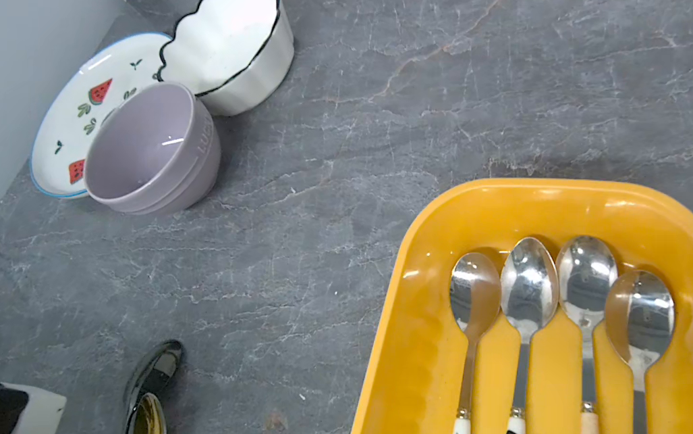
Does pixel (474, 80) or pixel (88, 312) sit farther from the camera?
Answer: pixel (88, 312)
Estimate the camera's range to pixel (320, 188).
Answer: 15.9 in
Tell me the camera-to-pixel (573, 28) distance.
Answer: 13.7 in
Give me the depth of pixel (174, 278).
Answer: 17.3 in
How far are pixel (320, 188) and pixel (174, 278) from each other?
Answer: 5.9 in
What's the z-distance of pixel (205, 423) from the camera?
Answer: 14.0 in
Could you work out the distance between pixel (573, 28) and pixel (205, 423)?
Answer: 15.9 in
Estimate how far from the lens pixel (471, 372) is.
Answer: 10.5 in
